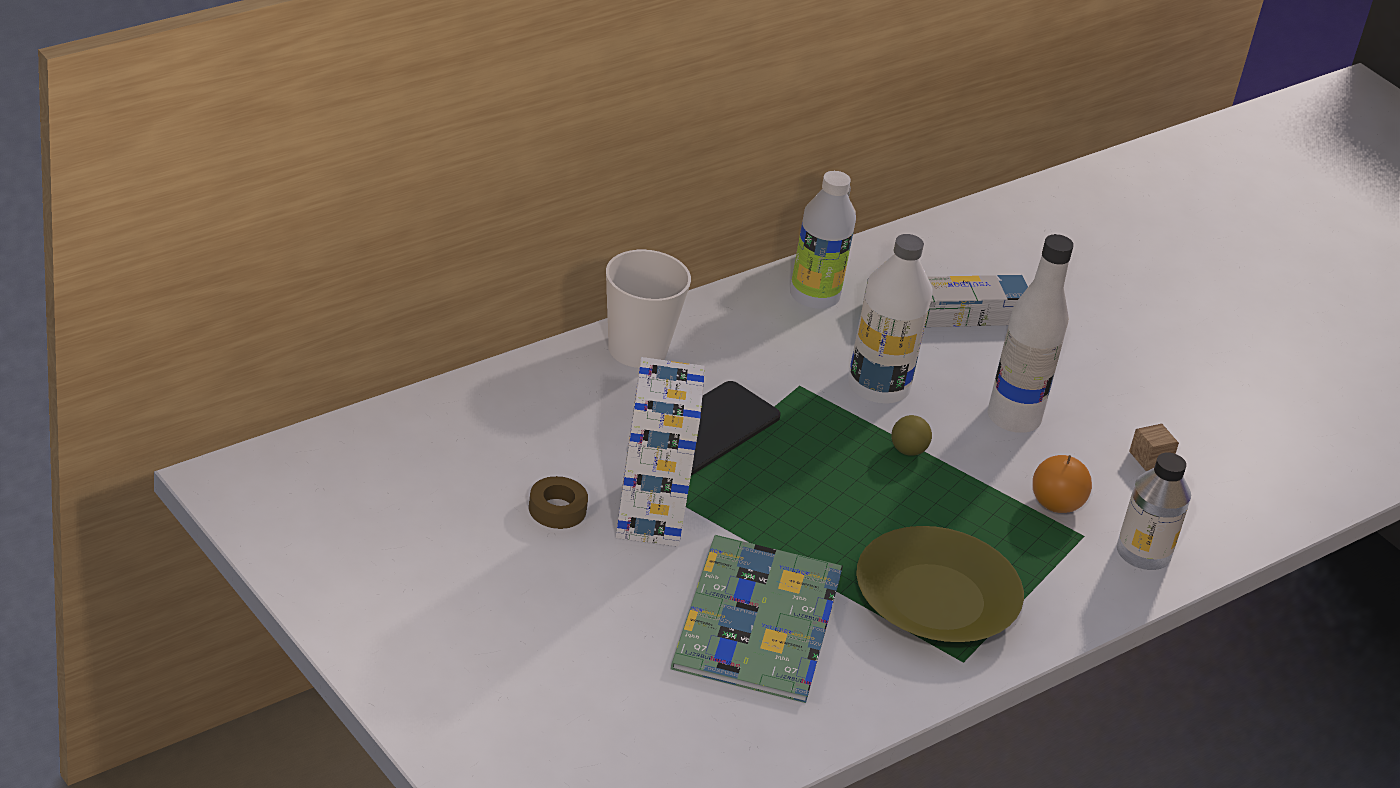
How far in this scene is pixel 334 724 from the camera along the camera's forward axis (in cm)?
327.4

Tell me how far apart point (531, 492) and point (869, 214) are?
3.111ft

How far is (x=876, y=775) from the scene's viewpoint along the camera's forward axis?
3.32 metres

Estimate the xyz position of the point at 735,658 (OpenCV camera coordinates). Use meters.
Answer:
(0.034, 0.251, 2.524)

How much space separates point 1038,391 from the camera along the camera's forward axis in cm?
283.5

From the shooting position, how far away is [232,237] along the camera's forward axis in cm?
279.8

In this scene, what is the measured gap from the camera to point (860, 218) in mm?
3451

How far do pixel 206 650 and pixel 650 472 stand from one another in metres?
0.81

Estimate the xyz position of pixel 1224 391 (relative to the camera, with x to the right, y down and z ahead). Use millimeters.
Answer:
(587, -3, 2974)

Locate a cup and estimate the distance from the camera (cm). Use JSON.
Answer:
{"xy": [643, 304], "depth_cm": 280.2}

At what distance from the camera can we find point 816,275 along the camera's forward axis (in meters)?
2.97

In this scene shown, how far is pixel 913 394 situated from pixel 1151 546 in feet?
1.11

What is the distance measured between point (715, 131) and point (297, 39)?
0.64 meters

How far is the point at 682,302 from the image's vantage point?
9.292 ft

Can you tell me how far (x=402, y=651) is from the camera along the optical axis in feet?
8.16

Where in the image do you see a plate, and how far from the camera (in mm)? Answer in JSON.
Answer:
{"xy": [940, 583], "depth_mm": 2653}

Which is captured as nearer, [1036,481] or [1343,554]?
[1036,481]

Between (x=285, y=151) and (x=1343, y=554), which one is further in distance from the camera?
(x=1343, y=554)

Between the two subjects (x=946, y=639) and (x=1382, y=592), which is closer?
(x=946, y=639)
